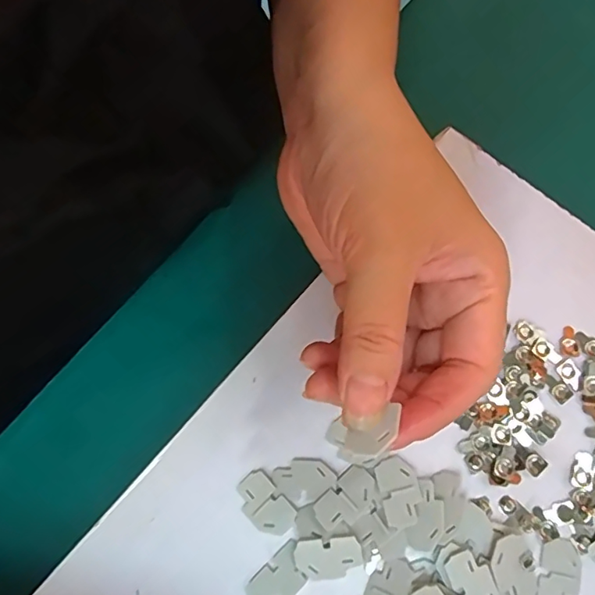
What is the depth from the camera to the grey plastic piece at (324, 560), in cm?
21.2
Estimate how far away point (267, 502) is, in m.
0.22
